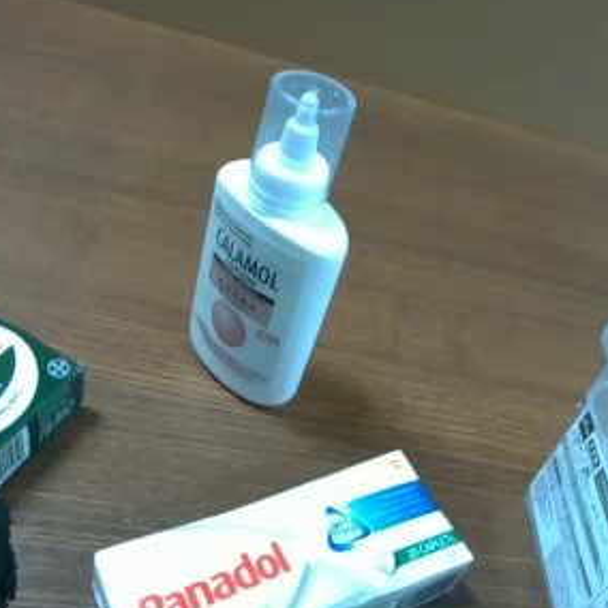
How wide is the white Calamol bottle at <277, 242>, for grasping purposes, in cm?
About 5.6cm
Depth of the white Calamol bottle at <277, 242> from the viewer, in cm?
About 24.9cm
